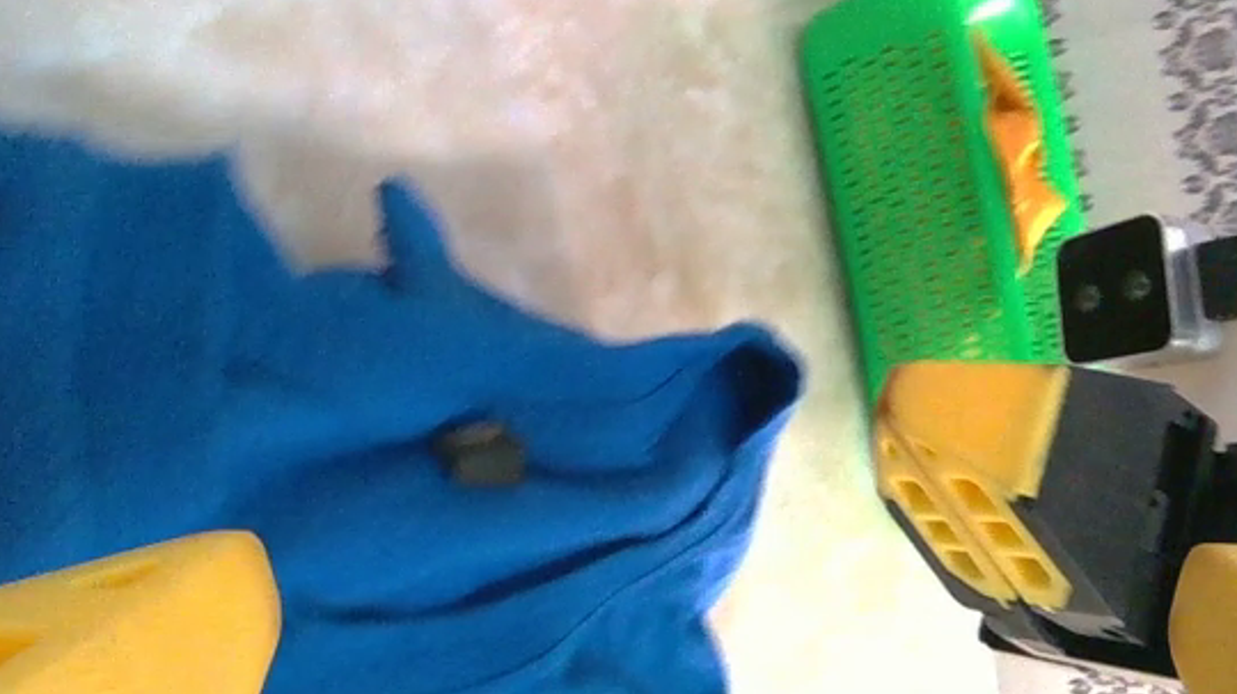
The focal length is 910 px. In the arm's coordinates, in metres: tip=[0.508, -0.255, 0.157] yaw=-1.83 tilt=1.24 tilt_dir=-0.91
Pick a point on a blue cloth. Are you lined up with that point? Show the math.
Blue cloth: at (505, 640)
Going straight down, the gripper lands at: (39, 594)
Error right in the picture ≈ 0.068 m
Error up in the picture ≈ -0.007 m
Picture right, in the arm's axes = (cos(yaw), sin(yaw)) = (cos(-1.83), sin(-1.83)) = (-0.256, -0.967)
Picture up, in the arm's axes = (-sin(yaw), cos(yaw)) = (0.967, -0.256)
Move = error right × picture right + error up × picture up = 0.068 × (-0.256, -0.967) + (-0.007) × (0.967, -0.256) = (-0.024, -0.064) m
New position = tip + move = (0.508, -0.255) + (-0.024, -0.064) = (0.484, -0.319) m
Distance to move = √((-0.024)² + (-0.064)²) = 0.068 m
Lined up (within 0.02 m)? 0.068 ≥ 0.02, so no
